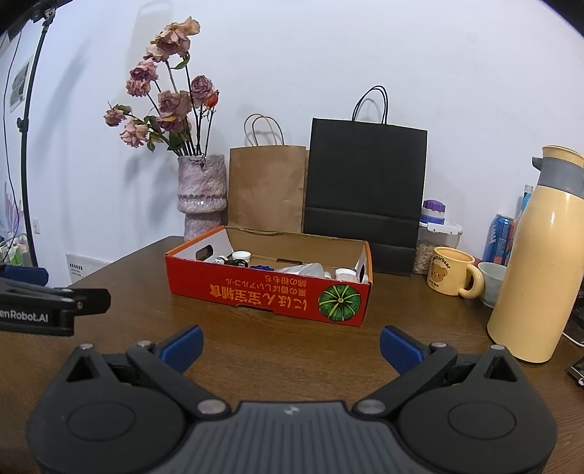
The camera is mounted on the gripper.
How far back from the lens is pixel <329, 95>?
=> 59 cm
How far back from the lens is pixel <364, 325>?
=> 39 cm
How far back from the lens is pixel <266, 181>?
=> 64 cm
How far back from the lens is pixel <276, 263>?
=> 61 cm
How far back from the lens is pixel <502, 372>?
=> 7 cm
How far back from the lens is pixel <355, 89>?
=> 57 cm
